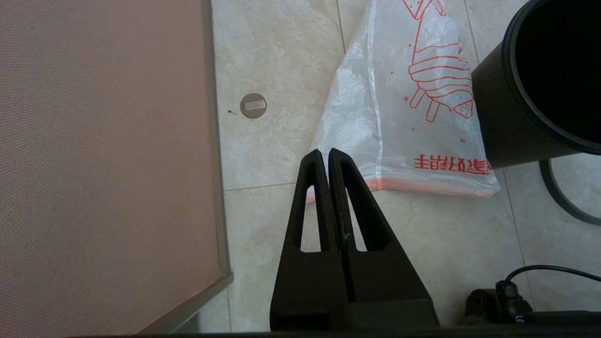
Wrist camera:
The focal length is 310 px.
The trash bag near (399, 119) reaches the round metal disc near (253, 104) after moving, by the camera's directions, 291mm to the left, 53mm up and 124mm forward.
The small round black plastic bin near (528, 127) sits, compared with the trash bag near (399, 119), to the right in the photo.
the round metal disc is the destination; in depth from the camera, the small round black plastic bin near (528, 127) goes farther
